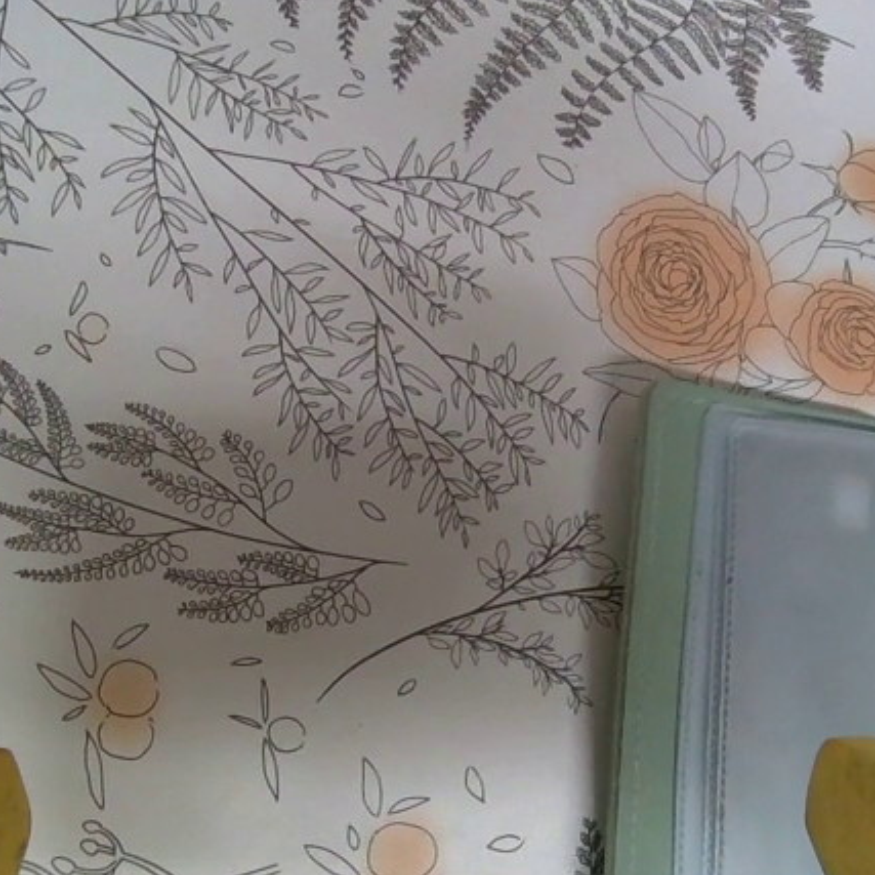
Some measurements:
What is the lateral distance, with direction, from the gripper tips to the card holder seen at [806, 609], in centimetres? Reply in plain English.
Should be 8 centimeters right.
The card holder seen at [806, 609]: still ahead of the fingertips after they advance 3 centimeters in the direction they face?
Yes
